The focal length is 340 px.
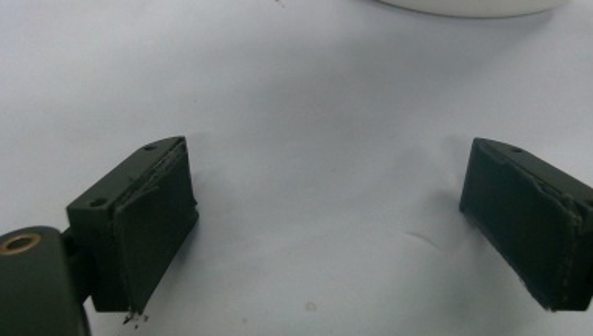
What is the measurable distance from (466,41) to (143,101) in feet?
0.394

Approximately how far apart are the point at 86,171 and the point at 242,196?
0.049 meters

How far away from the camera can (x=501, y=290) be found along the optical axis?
91 millimetres

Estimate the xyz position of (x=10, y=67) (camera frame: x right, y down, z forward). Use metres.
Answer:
(-0.101, -0.036, 0.120)

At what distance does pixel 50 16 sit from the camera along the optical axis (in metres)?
0.130

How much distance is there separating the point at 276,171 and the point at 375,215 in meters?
0.033

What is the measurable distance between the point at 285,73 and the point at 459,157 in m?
0.065

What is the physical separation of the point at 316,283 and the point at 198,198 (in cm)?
4.2

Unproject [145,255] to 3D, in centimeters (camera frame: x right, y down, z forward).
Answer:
(-3.1, 1.8, 6.9)

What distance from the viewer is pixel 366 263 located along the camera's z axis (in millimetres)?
93

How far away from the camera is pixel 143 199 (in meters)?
0.069

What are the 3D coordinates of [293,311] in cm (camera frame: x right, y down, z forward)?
(-0.1, 3.7, 8.8)

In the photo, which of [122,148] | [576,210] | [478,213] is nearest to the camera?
[576,210]

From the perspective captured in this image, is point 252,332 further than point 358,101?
No

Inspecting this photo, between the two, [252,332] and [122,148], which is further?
[122,148]

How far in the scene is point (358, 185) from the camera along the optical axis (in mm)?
103

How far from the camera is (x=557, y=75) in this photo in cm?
12.0

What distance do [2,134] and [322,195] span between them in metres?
0.104

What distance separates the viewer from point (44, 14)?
0.427 ft

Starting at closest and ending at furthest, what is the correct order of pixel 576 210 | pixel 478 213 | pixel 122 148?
pixel 576 210 < pixel 478 213 < pixel 122 148

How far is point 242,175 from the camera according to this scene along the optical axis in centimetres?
10.4

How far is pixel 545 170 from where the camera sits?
0.072 metres
